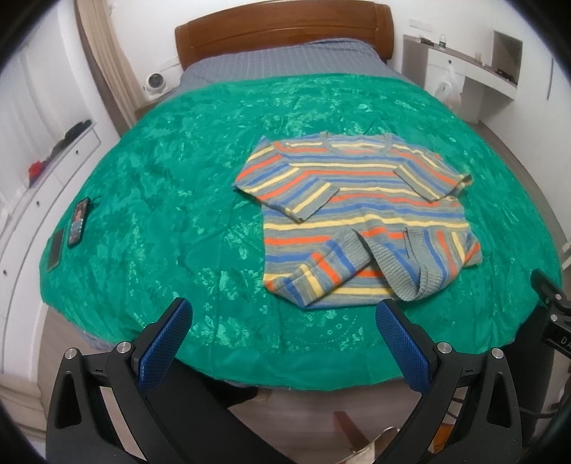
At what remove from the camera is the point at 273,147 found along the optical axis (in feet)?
1.494

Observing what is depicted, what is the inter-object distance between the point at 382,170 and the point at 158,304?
0.467 metres

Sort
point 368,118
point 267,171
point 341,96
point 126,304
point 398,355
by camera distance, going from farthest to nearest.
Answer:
point 341,96 > point 368,118 > point 267,171 > point 126,304 > point 398,355

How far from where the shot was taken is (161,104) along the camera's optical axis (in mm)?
994

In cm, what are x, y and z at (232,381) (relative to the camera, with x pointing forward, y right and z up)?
(27.0, -7.5, -21.4)

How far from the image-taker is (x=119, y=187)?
48.5 cm

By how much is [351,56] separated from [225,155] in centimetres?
135.3

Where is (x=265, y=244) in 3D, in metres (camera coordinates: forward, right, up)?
(0.322, -0.026, -0.010)

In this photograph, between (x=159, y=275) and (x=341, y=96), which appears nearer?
(x=159, y=275)

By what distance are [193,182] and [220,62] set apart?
1.425 meters

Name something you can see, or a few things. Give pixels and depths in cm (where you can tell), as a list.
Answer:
- small striped sweater [360, 217]: 33.3 cm
- wooden headboard [282, 32]
- green bedspread [178, 186]: 43.5 cm

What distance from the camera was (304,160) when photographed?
17.05 inches

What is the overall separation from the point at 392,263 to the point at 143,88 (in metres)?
2.366

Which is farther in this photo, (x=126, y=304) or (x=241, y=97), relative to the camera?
(x=241, y=97)

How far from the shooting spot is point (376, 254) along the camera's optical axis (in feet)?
0.912

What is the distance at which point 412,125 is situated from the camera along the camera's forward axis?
19.81 inches

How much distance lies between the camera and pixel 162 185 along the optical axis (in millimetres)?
448

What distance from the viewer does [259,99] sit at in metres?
0.705
